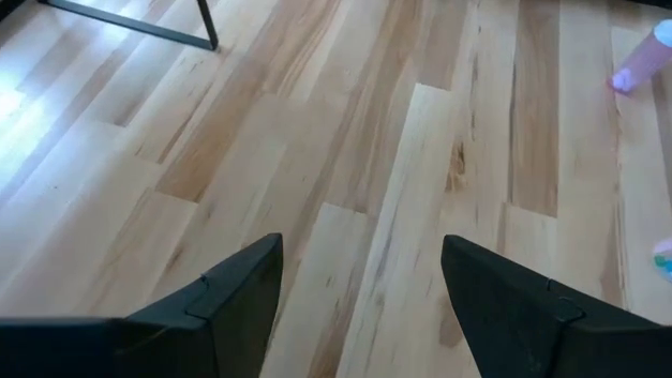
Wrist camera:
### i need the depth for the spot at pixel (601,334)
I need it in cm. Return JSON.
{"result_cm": 5.2}

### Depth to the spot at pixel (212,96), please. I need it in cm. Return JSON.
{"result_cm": 31.3}

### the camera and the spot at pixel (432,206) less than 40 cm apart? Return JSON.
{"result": true}

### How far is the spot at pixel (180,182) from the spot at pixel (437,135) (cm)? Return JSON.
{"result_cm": 21.6}

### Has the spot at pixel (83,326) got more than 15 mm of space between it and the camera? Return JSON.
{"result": true}

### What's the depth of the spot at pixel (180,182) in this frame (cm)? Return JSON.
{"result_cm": 27.2}

